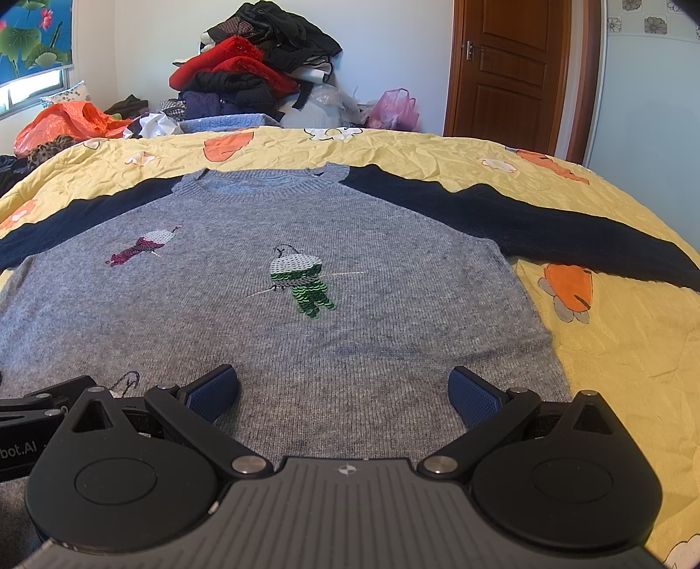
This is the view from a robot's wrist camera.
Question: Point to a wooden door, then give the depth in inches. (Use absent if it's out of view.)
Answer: 512,65, 63.8 inches

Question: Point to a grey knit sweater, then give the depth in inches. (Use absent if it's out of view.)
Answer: 245,315, 6.9 inches

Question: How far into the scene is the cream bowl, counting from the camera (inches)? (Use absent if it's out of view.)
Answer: absent

